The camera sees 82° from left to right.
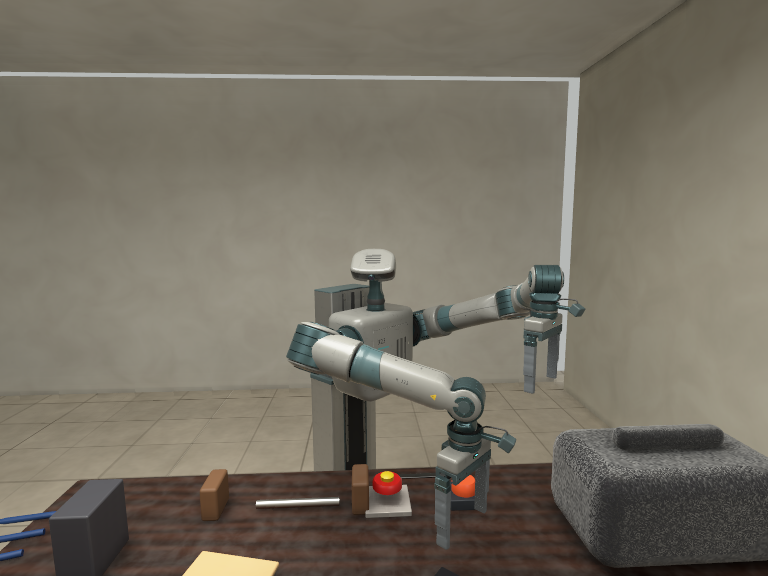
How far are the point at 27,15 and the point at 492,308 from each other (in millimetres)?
3122

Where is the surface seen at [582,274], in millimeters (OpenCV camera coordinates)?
(1629, -111, 3605)

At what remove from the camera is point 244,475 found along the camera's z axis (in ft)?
4.367

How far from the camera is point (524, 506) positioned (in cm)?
117.6

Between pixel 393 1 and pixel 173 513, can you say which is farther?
pixel 393 1

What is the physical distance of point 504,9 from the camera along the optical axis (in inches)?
98.83

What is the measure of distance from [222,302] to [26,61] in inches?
89.20

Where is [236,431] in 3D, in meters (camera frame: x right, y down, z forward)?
(-1.078, 1.049, 3.211)

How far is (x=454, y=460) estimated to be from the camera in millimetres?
801

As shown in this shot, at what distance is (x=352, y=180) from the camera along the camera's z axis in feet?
12.512

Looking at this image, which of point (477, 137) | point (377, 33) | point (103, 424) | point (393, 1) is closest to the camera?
point (393, 1)

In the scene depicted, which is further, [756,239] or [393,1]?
[393,1]

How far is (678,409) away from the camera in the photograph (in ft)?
8.299

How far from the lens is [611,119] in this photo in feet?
10.362

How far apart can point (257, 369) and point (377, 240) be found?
1603 mm

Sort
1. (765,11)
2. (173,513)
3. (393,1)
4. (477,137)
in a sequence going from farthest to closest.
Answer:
(477,137)
(393,1)
(765,11)
(173,513)

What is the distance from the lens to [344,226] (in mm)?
3866

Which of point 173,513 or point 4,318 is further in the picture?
point 4,318

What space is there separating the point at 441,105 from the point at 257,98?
5.098 feet

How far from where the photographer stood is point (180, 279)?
151.85 inches

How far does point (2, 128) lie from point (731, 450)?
197.13 inches

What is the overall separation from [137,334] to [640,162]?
4.177m

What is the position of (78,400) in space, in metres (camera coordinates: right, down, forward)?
(-2.646, 0.974, 3.806)
